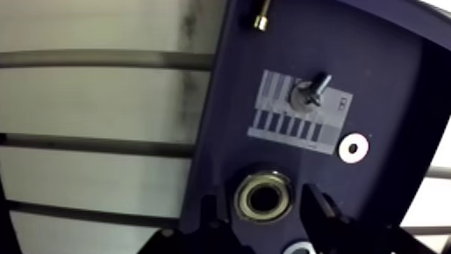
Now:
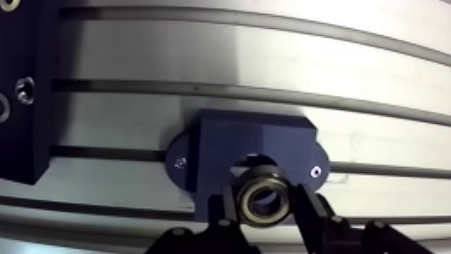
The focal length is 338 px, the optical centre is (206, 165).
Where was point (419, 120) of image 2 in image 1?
out of view
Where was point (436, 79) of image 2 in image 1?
out of view
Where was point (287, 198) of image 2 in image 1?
moved
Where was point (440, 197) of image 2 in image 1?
out of view
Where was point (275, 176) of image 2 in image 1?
moved
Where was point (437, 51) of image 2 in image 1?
out of view
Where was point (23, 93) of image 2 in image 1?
hidden
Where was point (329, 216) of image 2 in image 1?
on the gripper
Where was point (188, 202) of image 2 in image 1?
out of view
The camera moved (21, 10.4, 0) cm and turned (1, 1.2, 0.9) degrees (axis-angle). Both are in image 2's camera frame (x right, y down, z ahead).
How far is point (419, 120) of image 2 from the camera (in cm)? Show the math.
Same point in image 1: out of view, so can't triangulate
Depth ~ 23.4 cm
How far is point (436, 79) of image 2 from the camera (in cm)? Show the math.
Same point in image 1: out of view, so can't triangulate
Depth ~ 21.5 cm
